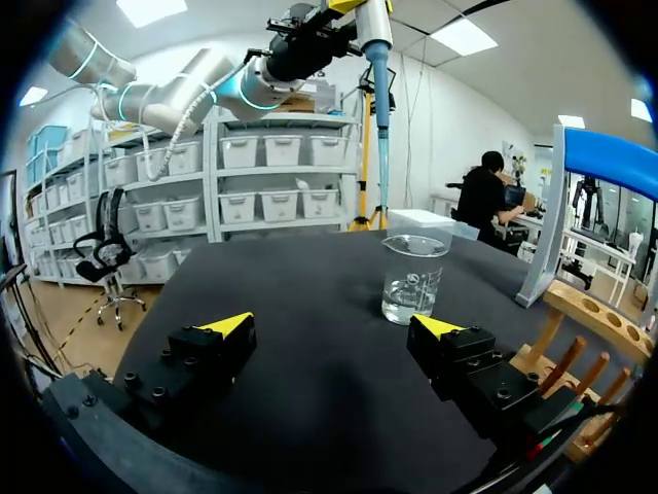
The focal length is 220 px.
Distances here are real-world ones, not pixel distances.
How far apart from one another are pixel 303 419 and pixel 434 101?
322.9 cm

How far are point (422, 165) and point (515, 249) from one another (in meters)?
1.97

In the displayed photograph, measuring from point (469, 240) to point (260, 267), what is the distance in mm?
497

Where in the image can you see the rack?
(576,339)

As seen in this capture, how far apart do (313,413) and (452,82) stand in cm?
372.3

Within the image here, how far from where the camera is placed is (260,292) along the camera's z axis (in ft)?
0.86

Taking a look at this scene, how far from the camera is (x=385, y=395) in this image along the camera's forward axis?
0.12m

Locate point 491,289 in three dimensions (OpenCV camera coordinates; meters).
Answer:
(0.238, 0.074, 0.256)

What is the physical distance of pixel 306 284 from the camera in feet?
0.95

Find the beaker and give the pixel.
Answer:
(411, 277)

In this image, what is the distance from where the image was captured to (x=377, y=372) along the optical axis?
0.15m

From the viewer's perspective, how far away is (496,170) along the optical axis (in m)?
1.30

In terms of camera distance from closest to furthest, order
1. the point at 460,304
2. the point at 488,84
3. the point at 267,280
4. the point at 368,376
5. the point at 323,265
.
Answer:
the point at 368,376 < the point at 460,304 < the point at 267,280 < the point at 323,265 < the point at 488,84

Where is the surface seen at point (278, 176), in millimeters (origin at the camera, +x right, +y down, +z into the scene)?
(-505, -584, 1882)

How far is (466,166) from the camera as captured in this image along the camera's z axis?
2681 mm

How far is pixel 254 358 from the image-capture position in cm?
15.6

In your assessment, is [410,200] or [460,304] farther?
[410,200]

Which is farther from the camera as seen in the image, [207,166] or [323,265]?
[207,166]

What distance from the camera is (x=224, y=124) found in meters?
1.39
